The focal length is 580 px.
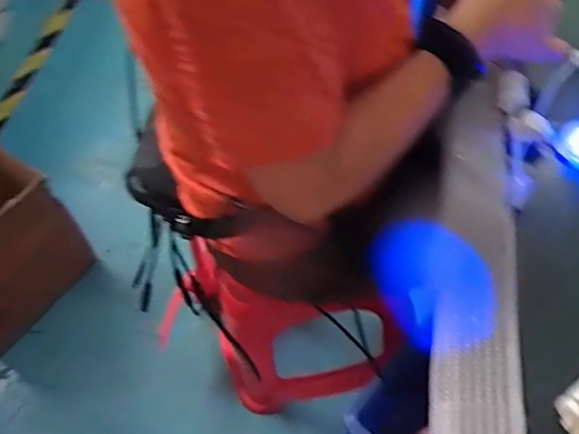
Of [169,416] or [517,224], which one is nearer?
[517,224]

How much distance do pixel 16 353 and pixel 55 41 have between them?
1086mm

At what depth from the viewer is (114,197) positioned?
53.07 inches

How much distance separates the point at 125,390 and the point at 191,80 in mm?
966

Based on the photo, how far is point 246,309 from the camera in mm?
835

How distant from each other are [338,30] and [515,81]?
0.675 feet

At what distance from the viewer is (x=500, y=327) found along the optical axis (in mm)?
438

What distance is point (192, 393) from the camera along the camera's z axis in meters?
1.21

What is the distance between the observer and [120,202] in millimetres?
1346

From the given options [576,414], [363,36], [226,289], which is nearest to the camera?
[576,414]

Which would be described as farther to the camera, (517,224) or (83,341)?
(83,341)

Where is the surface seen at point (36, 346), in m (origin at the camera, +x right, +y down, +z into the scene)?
(-0.513, 0.263, 1.273)

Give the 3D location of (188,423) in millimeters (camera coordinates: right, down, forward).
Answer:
(-196, 410, 1204)

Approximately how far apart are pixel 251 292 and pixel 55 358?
633 millimetres

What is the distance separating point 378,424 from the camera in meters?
0.77

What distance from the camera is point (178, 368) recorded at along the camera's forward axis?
4.043 ft

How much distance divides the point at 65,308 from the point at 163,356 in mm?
232

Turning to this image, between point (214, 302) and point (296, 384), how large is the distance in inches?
13.06

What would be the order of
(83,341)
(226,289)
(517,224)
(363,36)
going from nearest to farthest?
(363,36), (517,224), (226,289), (83,341)

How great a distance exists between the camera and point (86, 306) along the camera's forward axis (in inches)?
50.55

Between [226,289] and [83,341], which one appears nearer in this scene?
[226,289]

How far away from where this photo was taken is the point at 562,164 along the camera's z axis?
513 millimetres

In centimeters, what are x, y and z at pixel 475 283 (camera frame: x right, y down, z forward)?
(15.2, 5.4, 46.0)
